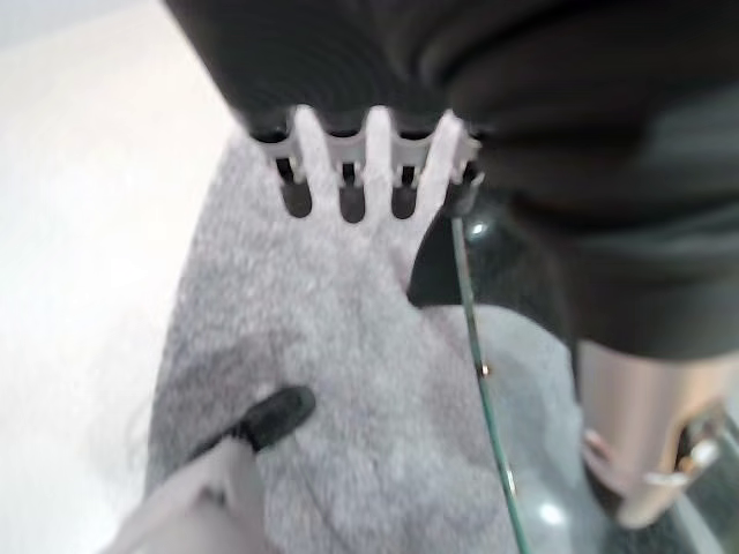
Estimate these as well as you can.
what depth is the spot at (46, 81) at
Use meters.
Close to 0.655 m.

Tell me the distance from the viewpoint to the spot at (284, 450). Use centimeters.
Somewhere near 57.9 cm.

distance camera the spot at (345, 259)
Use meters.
0.691 m, roughly.

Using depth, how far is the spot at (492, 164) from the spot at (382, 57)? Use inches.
About 1.1 in, straight-line.

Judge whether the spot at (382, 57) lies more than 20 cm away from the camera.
No.

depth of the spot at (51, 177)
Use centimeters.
The depth is 61.6 cm.

